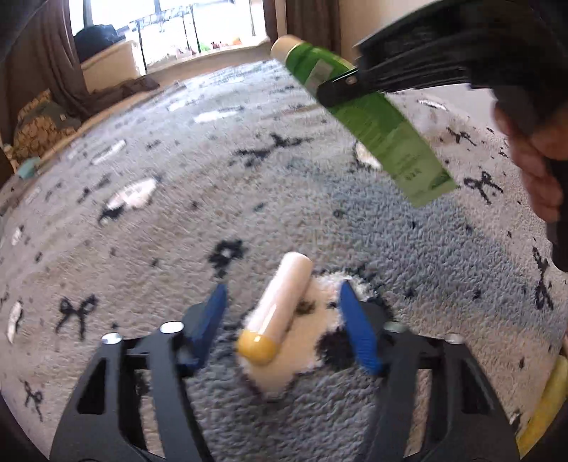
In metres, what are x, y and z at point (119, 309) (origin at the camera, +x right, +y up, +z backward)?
(-0.129, -0.063, -0.126)

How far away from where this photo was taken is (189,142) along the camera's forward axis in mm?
280

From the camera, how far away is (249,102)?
375 millimetres

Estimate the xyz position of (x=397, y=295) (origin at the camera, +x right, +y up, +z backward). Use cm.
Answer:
(7.2, -4.3, -12.3)

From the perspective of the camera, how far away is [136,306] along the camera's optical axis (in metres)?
0.13

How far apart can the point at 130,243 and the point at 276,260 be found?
0.14m

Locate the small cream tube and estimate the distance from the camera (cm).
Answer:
[280,302], 11.8 cm

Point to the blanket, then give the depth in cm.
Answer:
(142, 231), 17.7 cm

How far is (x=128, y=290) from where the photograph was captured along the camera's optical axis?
5.39 inches

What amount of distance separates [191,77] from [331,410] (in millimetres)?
1612

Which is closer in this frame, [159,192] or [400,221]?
[400,221]

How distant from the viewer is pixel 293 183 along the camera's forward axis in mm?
198

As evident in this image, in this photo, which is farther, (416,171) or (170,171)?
(170,171)

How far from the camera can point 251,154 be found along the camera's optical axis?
0.780ft

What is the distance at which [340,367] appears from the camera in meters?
0.10

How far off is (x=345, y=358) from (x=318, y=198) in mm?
127

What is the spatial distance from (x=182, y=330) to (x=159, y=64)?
171.5cm

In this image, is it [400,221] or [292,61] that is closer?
[292,61]

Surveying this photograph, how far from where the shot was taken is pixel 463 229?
0.482 ft
